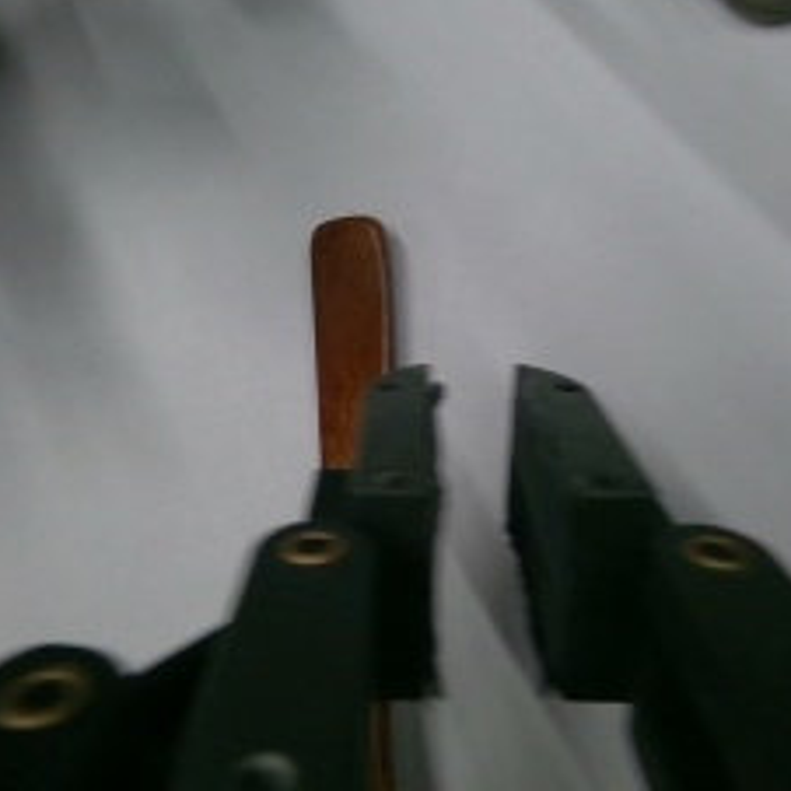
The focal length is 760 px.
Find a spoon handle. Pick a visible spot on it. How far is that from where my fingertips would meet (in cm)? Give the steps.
Where the fingertips would meet: at (454, 415), depth ≈ 11.2 cm
Spoon handle: at (351, 309), depth ≈ 14.6 cm
Ahead = object depth - fingertip depth = 14.6 - 11.2 = 3.4 cm
Right of the fingertips ≈ -1.7 cm
Down from the fingertips ≈ -1.8 cm
Distance = √(ahead² + right² + down²) = √(3.4² + (-1.7)² + (-1.8)²) = 4.2 cm
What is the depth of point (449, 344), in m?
0.14
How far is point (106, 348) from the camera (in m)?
0.16
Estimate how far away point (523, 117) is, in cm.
16.7
